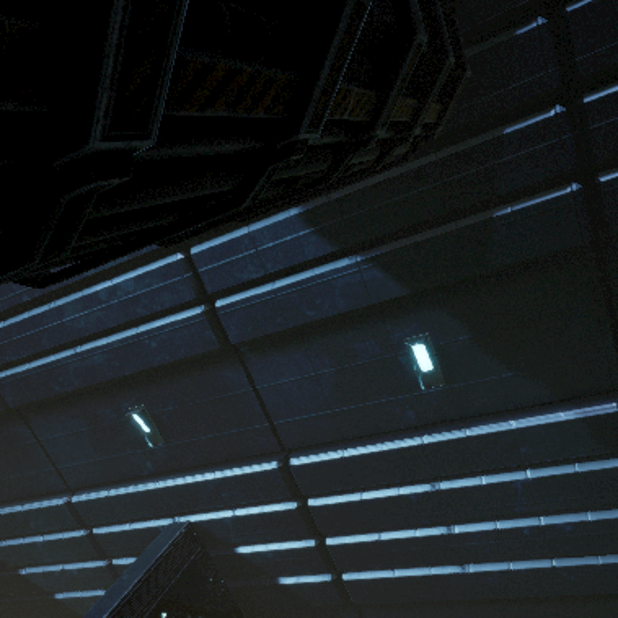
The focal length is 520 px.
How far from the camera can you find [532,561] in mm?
8287

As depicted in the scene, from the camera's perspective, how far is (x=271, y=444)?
984 cm

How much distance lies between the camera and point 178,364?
10060 millimetres

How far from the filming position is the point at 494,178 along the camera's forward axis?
267 inches

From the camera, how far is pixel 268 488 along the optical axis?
32.6ft

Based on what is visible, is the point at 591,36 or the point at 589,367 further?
the point at 589,367

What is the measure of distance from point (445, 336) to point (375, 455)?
2.50 metres

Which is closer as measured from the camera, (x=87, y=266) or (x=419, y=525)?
(x=87, y=266)

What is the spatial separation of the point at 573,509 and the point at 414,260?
4916 mm

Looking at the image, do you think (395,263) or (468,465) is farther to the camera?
(468,465)

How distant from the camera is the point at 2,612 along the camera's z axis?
50.3 ft

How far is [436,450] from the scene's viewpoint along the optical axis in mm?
8286

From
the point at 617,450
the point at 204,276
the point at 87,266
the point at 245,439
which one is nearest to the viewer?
the point at 87,266

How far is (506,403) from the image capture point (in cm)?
780

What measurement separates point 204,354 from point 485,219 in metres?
5.32

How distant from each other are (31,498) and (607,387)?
1344cm

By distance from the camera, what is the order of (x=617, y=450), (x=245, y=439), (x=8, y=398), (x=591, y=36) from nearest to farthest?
(x=591, y=36) < (x=617, y=450) < (x=245, y=439) < (x=8, y=398)

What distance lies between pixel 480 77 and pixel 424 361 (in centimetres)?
387

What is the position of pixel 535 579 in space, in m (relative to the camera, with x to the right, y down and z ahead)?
(4.03, 4.80, 8.29)

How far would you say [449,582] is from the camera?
902 cm

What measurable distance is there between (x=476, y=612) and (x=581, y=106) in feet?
29.1

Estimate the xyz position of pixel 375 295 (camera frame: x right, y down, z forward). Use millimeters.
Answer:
(1042, -165, 7895)

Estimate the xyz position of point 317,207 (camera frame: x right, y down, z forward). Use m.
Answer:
(0.17, -1.41, 7.85)
